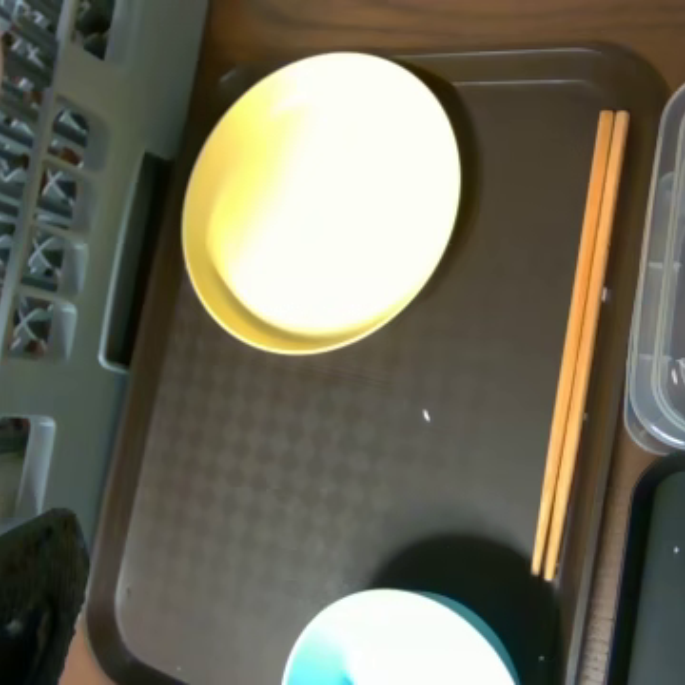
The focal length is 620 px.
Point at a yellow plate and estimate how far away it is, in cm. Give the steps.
Position in the image: (322, 196)
Endpoints: (211, 314), (432, 93)
Size in the image = sqrt((432 - 211)**2 + (314 - 93)**2) = 313 px
Physical size ~ 18.5 cm
Depth = focal length * physical size / size in the image = 620 * 18.5 / 313 = 36.6 cm
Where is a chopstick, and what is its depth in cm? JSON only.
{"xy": [606, 212], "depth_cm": 31.5}
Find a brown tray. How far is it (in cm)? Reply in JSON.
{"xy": [322, 476], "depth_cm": 35.8}
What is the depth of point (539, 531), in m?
0.304
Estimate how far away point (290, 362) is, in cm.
37.7
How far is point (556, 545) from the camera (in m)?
0.299
